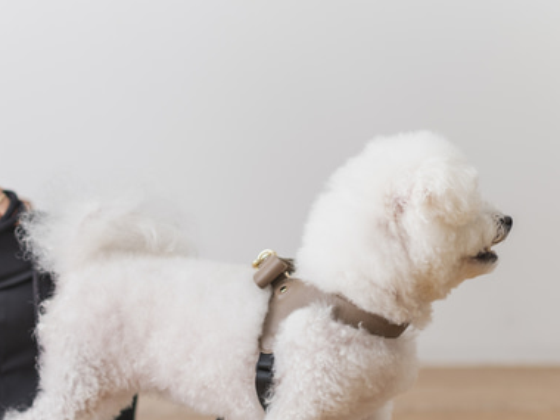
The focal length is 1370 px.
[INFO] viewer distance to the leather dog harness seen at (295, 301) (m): 1.40
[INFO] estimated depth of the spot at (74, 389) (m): 1.50
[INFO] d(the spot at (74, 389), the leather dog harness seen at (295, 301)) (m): 0.27
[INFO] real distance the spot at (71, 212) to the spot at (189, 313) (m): 0.19
